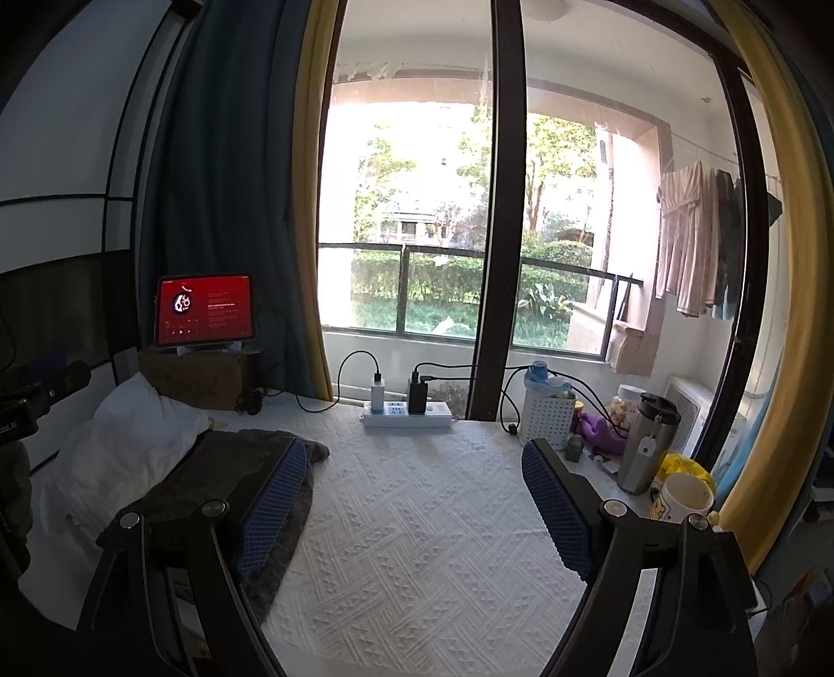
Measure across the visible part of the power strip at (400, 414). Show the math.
Real size ≈ 19.0 cm
Endpoints: (360, 414), (452, 414)
Size in pixels = 452 - 360 = 92 px
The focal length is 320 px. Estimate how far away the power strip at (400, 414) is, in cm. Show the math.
Distance from the camera = focal length * real size / size in pixels = 320 * 19.0 / 92 = 66.1 cm
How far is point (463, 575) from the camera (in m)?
0.315
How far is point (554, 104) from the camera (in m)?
1.207
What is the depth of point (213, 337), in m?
0.600
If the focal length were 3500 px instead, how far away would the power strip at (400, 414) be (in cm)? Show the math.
Distance from the camera = focal length * real size / size in pixels = 3500 * 19.0 / 92 = 722.8 cm
